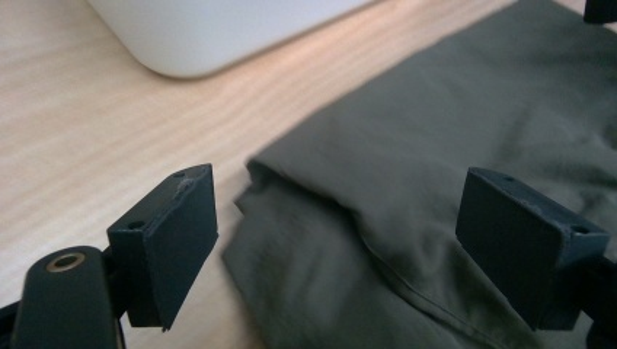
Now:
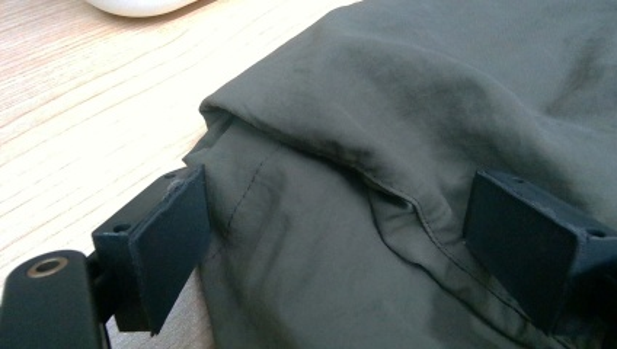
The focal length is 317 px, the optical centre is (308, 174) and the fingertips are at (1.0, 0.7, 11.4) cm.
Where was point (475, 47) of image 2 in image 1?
[440, 127]
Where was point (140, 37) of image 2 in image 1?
[182, 95]
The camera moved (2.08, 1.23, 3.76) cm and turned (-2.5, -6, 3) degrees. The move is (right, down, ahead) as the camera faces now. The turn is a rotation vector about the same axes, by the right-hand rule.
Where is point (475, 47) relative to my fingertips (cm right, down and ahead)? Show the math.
Match in image 1: (440, 127)
Lens distortion: small
Corrected for the turn = (440, 127) rotated by (2.5, 6, -3) degrees = (479, 102)
Disparity in y = 102 - 47 = 55 px
Pixels from centre = 102 - 174 = -72 px
Depth = (focal length * move down - pixels from centre * move ahead) / disparity = (317 * 1.23 - (-72) * 3.76) / 55 = (389.91 - (-270.72)) / 55 = 660.63 / 55 = 12.0 cm
Right of the camera = (x - centre x) * depth / focal length = (475 - 308) * 12.0 / 317 = 6.3 cm
Down from the camera = (y - centre y) * depth / focal length = (47 - 174) * 12.0 / 317 = -4.8 cm
Offset = (right, down, depth) - fingertips = (6.3, -4.8, 12.0) - (1.0, 0.7, 11.4) = (5.3, -5.5, 0.6) cm
Between the fingers? no
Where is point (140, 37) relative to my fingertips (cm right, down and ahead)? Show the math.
Match in image 1: (182, 95)
Lens distortion: small
Corrected for the turn = (182, 95) rotated by (2.5, 6, -3) degrees = (214, 89)
Disparity in x = 214 - 140 = 74 px
Pixels from centre = 214 - 308 = -94 px
Depth = (focal length * move right - pixels from centre * move ahead) / disparity = (317 * 2.08 - (-94) * 3.76) / 74 = (659.36 - (-353.44)) / 74 = 1012.8 / 74 = 13.7 cm
Right of the camera: about -7.4 cm
Down from the camera: about -6.0 cm
Offset = (right, down, depth) - fingertips = (-7.4, -6.0, 13.7) - (1.0, 0.7, 11.4) = (-8.4, -6.7, 2.3) cm
Between the fingers? no
